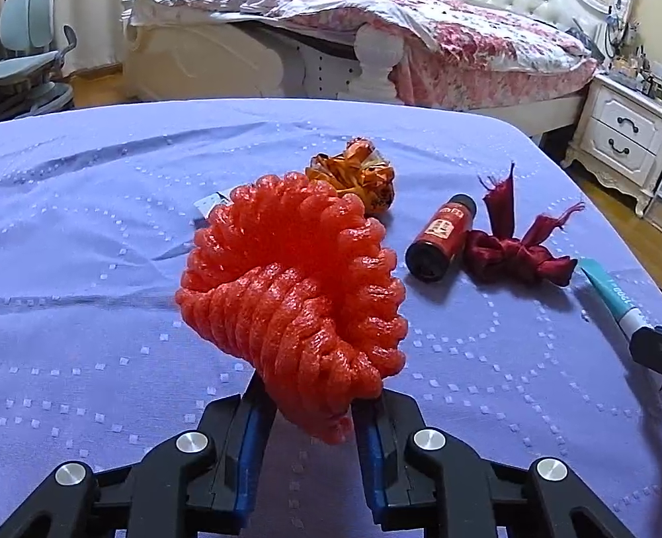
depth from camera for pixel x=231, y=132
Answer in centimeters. 31.1 cm
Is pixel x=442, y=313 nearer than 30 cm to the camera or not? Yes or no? yes
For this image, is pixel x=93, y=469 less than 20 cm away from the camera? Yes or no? yes
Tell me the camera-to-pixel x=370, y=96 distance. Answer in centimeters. 71.0 cm
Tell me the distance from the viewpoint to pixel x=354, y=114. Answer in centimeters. 36.3 cm
